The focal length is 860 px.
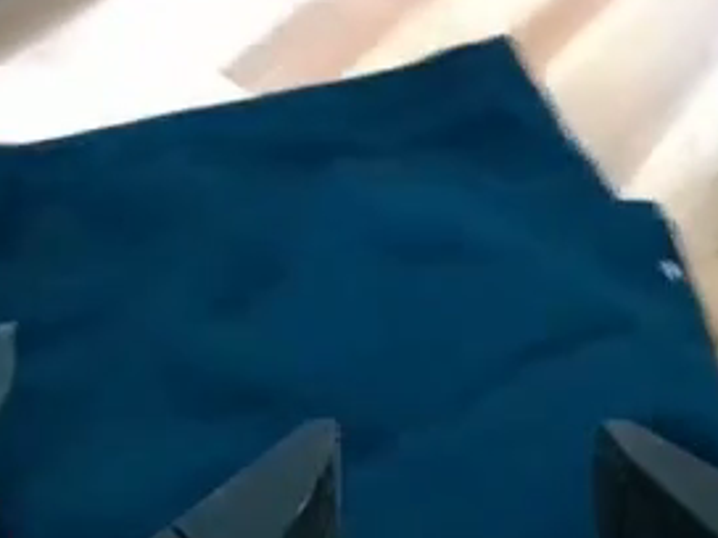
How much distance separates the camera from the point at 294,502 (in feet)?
0.26

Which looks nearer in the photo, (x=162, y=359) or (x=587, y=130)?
(x=162, y=359)

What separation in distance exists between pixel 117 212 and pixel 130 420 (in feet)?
0.19

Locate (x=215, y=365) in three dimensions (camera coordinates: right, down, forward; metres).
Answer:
(-0.032, 0.022, 0.192)

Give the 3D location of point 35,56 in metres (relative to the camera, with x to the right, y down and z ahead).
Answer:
(-0.092, -0.060, 0.251)

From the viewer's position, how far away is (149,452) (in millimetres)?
179

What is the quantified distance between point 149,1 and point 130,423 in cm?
14.5

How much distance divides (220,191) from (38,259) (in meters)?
0.05

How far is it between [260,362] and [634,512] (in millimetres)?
116

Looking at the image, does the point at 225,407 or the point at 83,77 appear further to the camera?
the point at 83,77

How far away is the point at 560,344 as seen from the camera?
7.19 inches

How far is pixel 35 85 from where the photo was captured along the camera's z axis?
0.24 meters

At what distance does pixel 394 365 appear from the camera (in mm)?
190

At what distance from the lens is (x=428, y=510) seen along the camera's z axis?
0.510 feet

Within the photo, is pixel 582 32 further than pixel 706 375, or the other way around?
pixel 582 32

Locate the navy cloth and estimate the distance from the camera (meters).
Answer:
[296,283], 0.208 meters

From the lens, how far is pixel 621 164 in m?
0.25

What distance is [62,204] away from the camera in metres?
0.22
